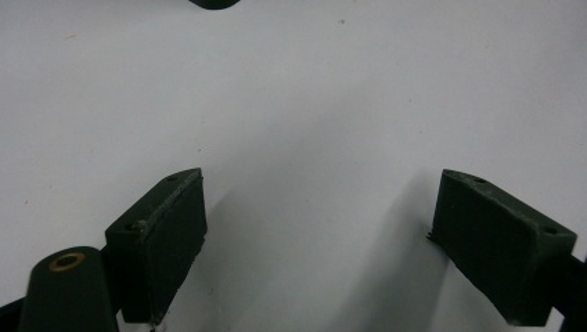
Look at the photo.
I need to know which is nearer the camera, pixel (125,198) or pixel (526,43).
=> pixel (125,198)
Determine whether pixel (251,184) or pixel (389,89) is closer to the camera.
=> pixel (251,184)
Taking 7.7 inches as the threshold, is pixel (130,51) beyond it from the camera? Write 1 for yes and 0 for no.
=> 0
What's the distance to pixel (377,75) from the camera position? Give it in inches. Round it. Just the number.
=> 6
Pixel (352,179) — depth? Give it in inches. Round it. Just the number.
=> 5
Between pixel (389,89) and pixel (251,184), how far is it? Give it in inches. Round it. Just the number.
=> 3
